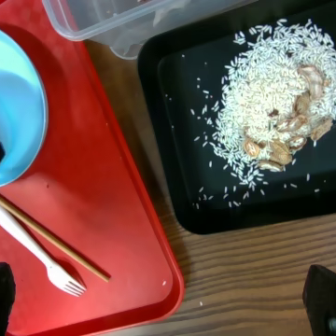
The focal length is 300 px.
In a straight line, how far is the whitish food scraps at <273, 104> from the fingertips? Give it in inches.
=> About 9.1 inches
How far are the fingers' ends from the round pale-blue plate at <4, 65>? Give it in inches.
=> About 13.1 inches
